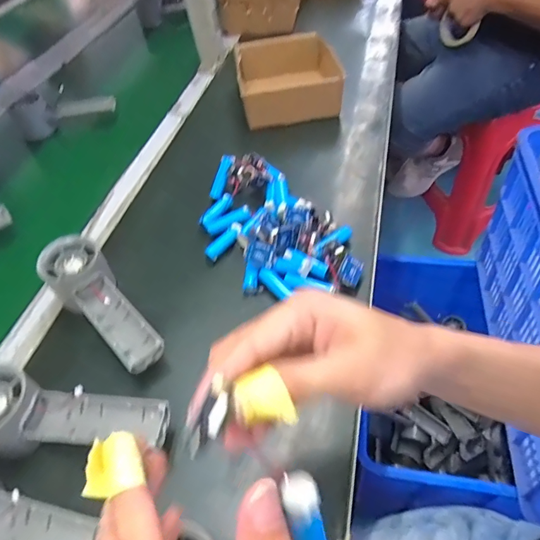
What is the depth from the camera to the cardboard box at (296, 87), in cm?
64.2
